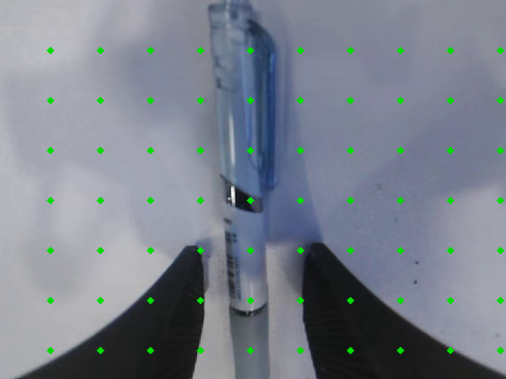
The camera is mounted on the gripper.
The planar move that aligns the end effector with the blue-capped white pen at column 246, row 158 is 0 centimetres left and 4 centimetres up.
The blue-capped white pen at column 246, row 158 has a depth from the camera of 10 centimetres.
